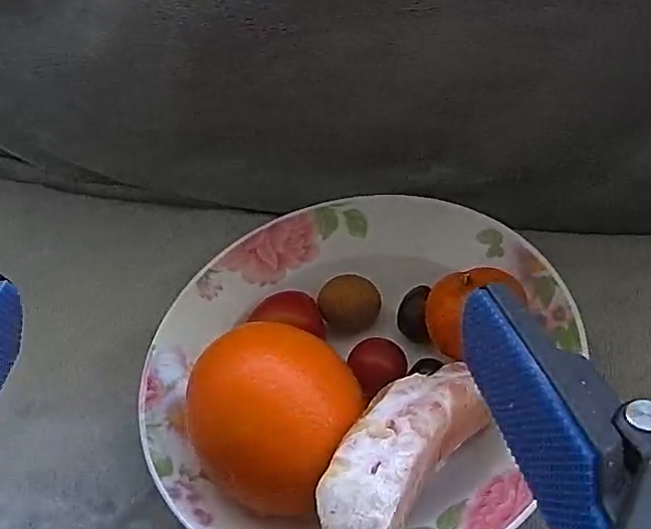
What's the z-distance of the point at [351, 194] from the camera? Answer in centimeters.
About 31.8 cm from the camera.
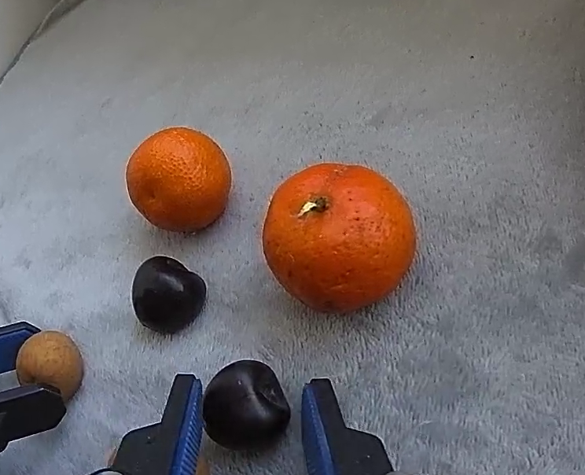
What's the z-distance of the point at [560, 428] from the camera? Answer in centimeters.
About 9.6 cm from the camera.
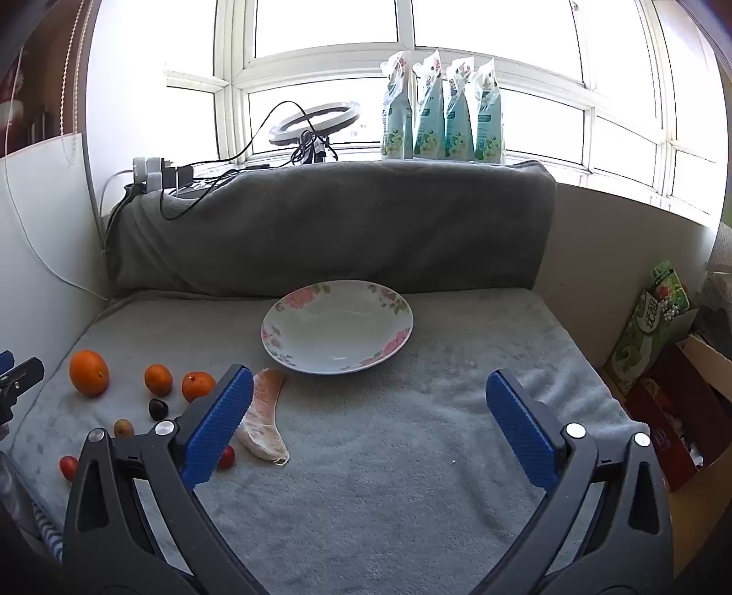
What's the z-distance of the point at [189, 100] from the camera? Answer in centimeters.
About 66.4 cm from the camera.
